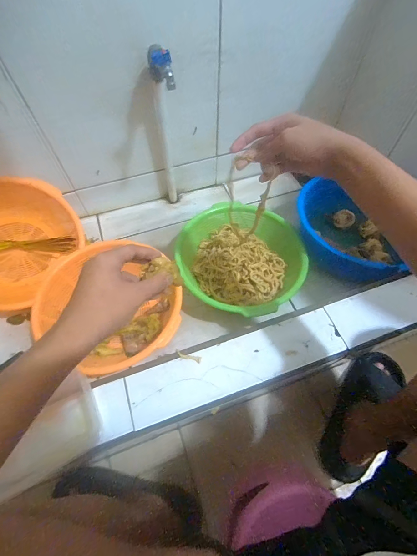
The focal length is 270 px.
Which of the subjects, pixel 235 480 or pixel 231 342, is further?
pixel 235 480

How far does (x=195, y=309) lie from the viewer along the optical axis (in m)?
0.640

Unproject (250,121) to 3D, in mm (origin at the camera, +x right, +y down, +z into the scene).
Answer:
(113, -422, 732)

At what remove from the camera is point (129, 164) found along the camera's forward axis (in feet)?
2.315

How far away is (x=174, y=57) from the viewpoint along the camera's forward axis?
1.788 ft

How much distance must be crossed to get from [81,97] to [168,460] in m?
0.799

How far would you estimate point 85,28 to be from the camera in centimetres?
47.8

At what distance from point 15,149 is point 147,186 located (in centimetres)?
30.5

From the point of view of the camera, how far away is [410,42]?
58.7 cm

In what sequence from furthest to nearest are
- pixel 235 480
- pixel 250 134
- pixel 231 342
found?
1. pixel 235 480
2. pixel 231 342
3. pixel 250 134

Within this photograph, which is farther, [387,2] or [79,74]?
[387,2]

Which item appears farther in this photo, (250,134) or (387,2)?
(387,2)

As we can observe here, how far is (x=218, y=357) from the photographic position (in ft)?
1.624

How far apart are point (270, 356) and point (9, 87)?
67.8 cm

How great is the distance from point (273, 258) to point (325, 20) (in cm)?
54.9

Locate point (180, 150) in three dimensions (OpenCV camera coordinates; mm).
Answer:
(-72, -335, 715)

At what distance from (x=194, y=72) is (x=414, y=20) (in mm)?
469

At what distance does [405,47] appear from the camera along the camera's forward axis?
23.55 inches

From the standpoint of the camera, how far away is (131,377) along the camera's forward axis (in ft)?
1.568

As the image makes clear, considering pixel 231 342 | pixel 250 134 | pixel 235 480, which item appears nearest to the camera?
pixel 250 134

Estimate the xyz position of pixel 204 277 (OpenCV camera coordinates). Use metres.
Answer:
(-0.009, -0.002, 0.653)

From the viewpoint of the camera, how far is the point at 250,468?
0.592 meters

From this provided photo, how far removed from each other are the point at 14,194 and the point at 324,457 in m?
0.935
